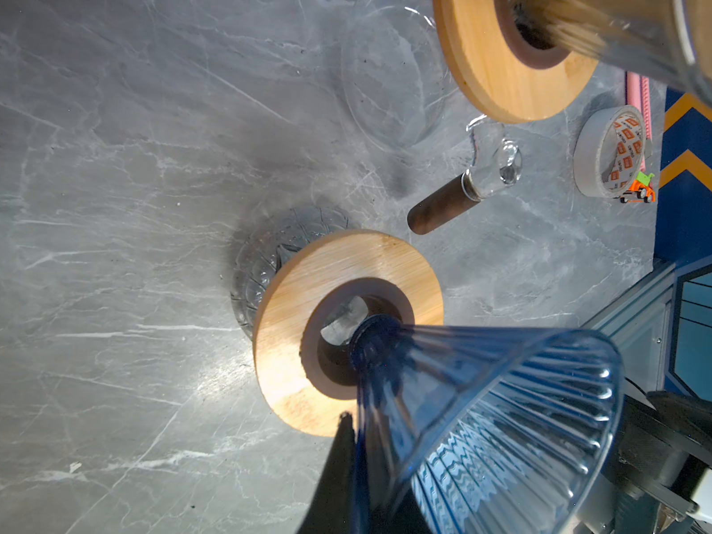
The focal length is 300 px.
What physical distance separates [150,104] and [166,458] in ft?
0.773

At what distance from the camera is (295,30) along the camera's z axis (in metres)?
0.198

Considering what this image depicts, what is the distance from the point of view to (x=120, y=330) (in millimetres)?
203

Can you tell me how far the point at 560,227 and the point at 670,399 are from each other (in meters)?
0.200

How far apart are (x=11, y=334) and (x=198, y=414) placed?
120mm

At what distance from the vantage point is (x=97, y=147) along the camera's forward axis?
0.576ft

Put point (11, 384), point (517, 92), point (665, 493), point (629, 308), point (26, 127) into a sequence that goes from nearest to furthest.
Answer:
point (517, 92)
point (26, 127)
point (11, 384)
point (665, 493)
point (629, 308)

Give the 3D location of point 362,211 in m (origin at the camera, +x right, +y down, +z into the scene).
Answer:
(0.006, -0.044, 0.248)

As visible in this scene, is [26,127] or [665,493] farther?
[665,493]

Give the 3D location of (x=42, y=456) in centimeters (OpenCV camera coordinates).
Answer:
(-20.5, 11.6, 20.3)

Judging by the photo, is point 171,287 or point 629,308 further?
point 629,308

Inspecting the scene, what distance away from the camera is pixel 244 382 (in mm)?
245

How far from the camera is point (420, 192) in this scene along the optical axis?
0.266 metres

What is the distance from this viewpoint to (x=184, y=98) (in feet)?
0.607

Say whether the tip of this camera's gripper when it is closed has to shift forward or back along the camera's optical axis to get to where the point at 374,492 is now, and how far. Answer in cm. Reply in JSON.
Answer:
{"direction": "back", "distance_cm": 2.9}

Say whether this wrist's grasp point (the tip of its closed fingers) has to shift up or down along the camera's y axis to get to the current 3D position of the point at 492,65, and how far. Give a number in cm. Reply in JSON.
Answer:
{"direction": "up", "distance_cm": 12.9}

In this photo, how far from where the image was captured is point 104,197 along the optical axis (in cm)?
18.2

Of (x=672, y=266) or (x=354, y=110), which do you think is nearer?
(x=354, y=110)

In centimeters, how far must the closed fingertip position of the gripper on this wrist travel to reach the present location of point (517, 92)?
14.6

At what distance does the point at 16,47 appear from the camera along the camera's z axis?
15.4 centimetres

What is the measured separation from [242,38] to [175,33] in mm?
37

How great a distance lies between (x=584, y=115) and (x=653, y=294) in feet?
1.168

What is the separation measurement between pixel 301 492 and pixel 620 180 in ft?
1.593

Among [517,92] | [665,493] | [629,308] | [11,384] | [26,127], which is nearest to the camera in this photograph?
[517,92]

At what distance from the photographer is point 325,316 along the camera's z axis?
0.448 ft

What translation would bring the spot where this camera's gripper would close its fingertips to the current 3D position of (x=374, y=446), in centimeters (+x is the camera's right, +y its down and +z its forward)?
(0.3, -0.8, -2.0)

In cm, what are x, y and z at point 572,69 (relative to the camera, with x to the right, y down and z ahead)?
(10.5, -8.9, 14.0)
